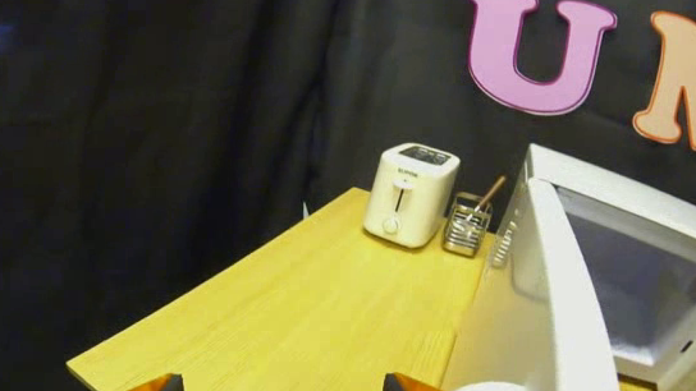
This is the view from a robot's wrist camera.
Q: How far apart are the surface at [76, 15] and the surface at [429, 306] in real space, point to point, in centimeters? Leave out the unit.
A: 64.1
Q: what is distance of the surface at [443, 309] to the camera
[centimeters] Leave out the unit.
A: 54.7
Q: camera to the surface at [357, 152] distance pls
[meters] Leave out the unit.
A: 0.944
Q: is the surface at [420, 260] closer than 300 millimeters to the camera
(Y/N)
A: N
